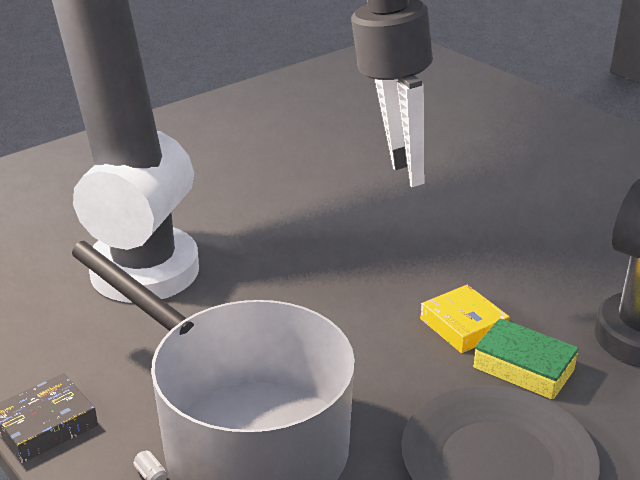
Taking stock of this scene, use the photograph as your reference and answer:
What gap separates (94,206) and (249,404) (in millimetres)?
314

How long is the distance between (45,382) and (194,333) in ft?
0.592

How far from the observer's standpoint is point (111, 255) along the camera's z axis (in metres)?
1.247

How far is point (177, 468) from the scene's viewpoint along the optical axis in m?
0.948

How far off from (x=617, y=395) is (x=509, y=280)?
0.780 feet

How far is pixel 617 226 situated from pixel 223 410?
47.9 centimetres

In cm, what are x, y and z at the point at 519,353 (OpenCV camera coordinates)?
(22.6, 12.8, 109.2)

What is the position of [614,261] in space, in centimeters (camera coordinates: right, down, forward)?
(39.9, 2.9, 130.7)

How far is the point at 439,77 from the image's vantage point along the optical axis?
1824 mm

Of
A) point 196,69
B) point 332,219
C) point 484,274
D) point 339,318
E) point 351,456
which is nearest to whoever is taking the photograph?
point 351,456

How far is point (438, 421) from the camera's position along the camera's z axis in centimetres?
103.2

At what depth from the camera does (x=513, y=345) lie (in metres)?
1.104

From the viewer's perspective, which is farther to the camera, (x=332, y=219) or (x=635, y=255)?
(x=332, y=219)

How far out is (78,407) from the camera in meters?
1.025

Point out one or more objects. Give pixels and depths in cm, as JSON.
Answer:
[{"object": "sponge", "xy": [525, 358], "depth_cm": 108.5}, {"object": "box", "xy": [461, 317], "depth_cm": 116.0}]

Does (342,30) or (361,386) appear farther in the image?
(342,30)

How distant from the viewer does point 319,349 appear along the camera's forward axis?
103.8cm

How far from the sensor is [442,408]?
1044 millimetres
